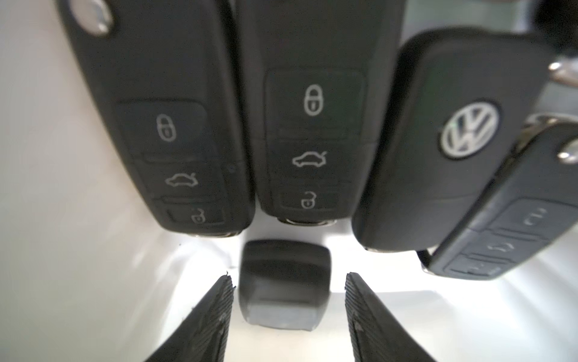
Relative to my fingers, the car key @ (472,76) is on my right.
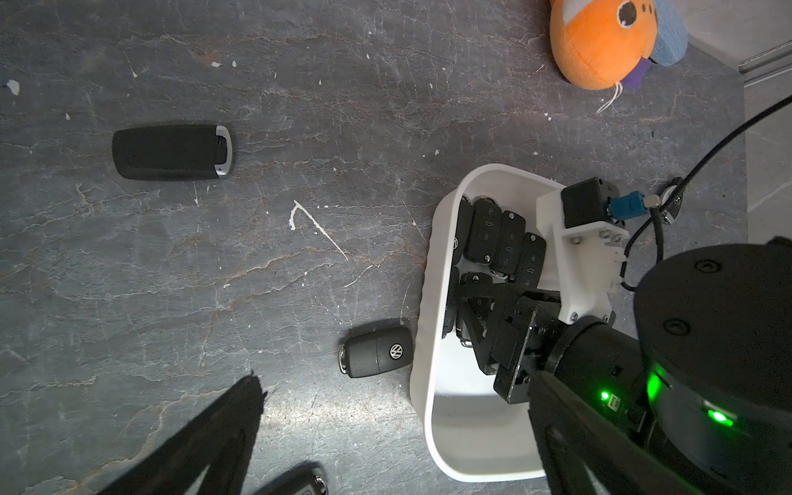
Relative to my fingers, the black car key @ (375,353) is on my left.
